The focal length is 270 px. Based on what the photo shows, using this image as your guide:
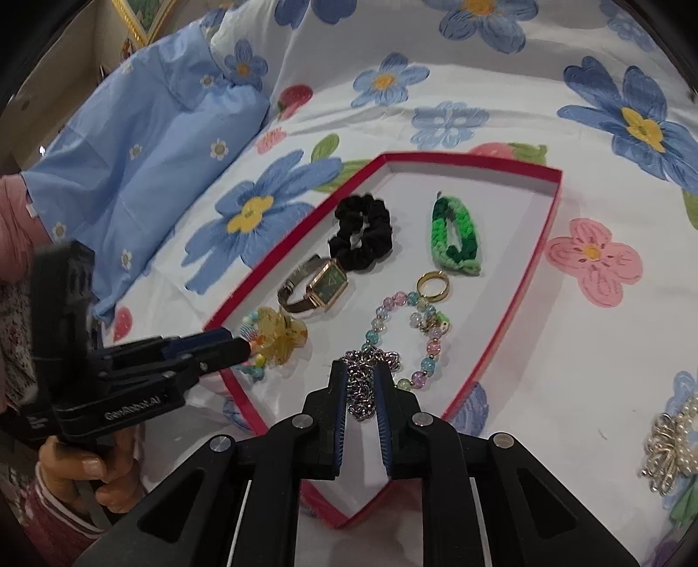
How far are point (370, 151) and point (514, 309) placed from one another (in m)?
0.30

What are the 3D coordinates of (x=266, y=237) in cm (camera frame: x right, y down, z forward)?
(-10.3, -7.2, 29.7)

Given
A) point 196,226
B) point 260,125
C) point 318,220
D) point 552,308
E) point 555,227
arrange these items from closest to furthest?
point 552,308
point 555,227
point 318,220
point 196,226
point 260,125

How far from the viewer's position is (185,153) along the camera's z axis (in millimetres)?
444

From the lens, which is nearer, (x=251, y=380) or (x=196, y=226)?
(x=251, y=380)

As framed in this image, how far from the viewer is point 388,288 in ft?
0.65

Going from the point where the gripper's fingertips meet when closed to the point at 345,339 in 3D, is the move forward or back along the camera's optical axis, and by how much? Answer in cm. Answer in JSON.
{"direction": "forward", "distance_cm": 5.6}

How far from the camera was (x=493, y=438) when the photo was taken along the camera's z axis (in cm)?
6.6

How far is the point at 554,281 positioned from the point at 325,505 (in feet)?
0.61

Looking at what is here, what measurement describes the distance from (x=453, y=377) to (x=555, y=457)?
0.08 meters

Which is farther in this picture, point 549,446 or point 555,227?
point 555,227

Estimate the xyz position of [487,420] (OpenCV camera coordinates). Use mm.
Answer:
(68, 62, 115)

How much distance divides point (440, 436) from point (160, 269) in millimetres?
503

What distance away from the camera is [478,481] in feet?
0.20

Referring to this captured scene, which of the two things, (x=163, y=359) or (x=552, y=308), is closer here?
(x=552, y=308)

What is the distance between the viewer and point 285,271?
0.832 ft

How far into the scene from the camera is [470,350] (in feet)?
0.47

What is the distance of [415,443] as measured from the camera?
7.3 cm

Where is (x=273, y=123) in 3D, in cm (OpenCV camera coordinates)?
(-19.1, -41.3, 51.3)

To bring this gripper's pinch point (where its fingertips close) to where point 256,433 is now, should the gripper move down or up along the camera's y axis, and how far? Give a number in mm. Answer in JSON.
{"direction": "down", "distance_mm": 42}

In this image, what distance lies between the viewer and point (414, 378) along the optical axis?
0.14 metres

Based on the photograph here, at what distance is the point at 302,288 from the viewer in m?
0.24

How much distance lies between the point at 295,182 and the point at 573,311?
35.6cm

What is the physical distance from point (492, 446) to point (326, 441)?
5.1 cm

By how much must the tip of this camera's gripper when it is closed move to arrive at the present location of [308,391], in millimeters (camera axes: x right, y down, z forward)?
(-32, 26, 43)

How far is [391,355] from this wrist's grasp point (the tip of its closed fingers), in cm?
3.9

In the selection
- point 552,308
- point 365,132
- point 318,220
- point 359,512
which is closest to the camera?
point 359,512
